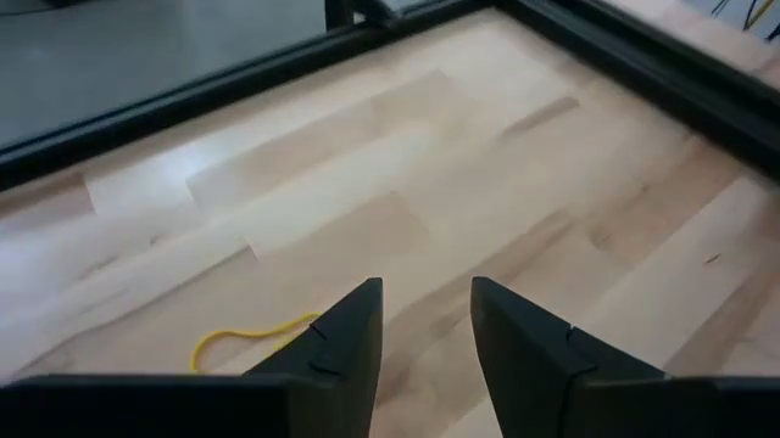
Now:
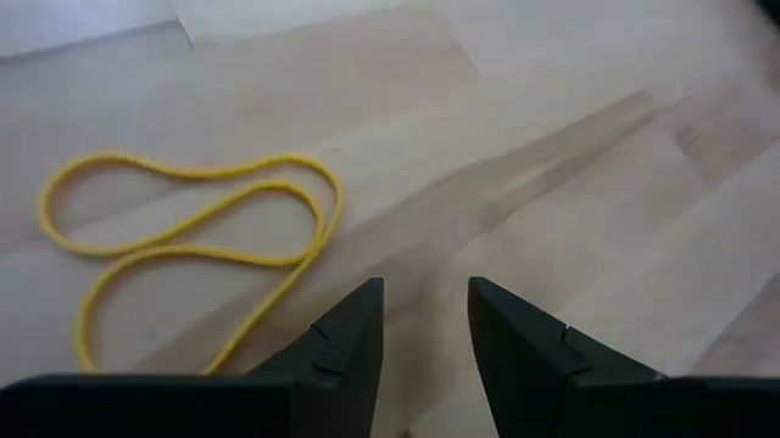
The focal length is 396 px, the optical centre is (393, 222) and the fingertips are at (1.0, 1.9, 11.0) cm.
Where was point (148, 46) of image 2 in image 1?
[237, 267]
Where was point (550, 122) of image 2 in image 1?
[486, 249]
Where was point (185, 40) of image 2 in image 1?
[254, 258]
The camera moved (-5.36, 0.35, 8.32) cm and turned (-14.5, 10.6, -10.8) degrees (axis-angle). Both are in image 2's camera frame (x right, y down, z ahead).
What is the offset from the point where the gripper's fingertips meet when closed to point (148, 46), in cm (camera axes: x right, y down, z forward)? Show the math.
Same point in image 1: (237, 267)
Lens distortion: small
Corrected for the turn = (237, 267) rotated by (14.5, -10.6, 10.8) degrees = (145, 125)
Parallax in y = 125 - 46 = 79 px
Pixels from centre = 125 - 222 = -97 px
Depth = (focal length · move down - pixels from centre · move ahead) / parallax = (396 · 0.35 - (-97) · 8.32) / 79 = (138.6 - (-807.04)) / 79 = 945.64 / 79 = 12.0 cm
Right of the camera = (x - centre x) · depth / focal length = (148 - 393) · 12.0 / 396 = -7.4 cm
Down from the camera = (y - centre y) · depth / focal length = (46 - 222) · 12.0 / 396 = -5.3 cm
From the fingertips = (right, down, depth) - fingertips = (-7.4, -5.3, 12.0) - (1.0, 1.9, 11.0) = (-8.4, -7.2, 1.0) cm
Between the fingers? no
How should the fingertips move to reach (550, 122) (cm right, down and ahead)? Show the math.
Same point in image 1: (486, 249)
Lens distortion: small
Corrected for the turn = (486, 249) rotated by (14.5, -10.6, 10.8) degrees = (415, 159)
Parallax in x = 415 - 550 = -135 px
Pixels from centre = 415 - 393 = 22 px
Depth = (focal length · move right - pixels from centre · move ahead) / parallax = (396 · (-5.36) - 22 · 8.32) / (-135) = (-2122.56 - 183.04) / (-135) = -2305.6 / (-135) = 17.1 cm
Right of the camera = (x - centre x) · depth / focal length = (550 - 393) · 17.1 / 396 = 6.8 cm
Down from the camera = (y - centre y) · depth / focal length = (122 - 222) · 17.1 / 396 = -4.3 cm
From the fingertips = (right, down, depth) - fingertips = (6.8, -4.3, 17.1) - (1.0, 1.9, 11.0) = (5.8, -6.2, 6.1) cm
Between the fingers? no
